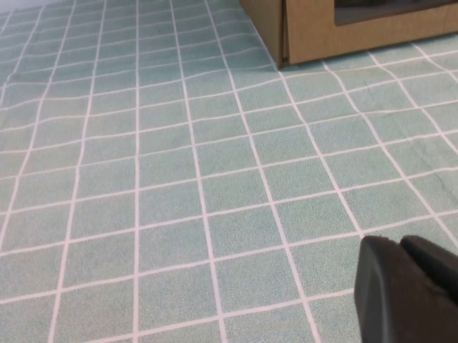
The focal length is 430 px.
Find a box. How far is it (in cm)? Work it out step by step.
Pixel: (299, 31)
Edges: (259, 33), (447, 33)
Apparent span = 447 - 259 = 188 px
Actual span: about 19.1 cm
Distance = focal length * actual span / apparent span = 430 * 19.1 / 188 = 43.7 cm
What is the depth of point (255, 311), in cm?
24.2
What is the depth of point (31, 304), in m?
0.262
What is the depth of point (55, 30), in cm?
57.7
